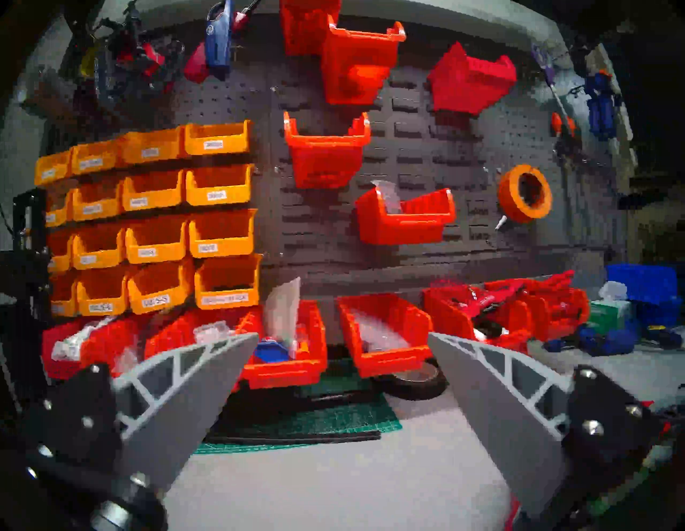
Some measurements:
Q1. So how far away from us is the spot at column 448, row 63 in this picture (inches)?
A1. 15.8 in.

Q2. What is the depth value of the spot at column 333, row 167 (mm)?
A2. 327 mm.

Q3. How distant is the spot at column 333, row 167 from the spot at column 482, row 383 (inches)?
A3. 12.0 in.

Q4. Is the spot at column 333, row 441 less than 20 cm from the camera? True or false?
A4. False.

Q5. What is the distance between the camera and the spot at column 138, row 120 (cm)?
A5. 40.0 cm.

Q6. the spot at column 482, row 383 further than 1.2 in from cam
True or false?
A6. True.

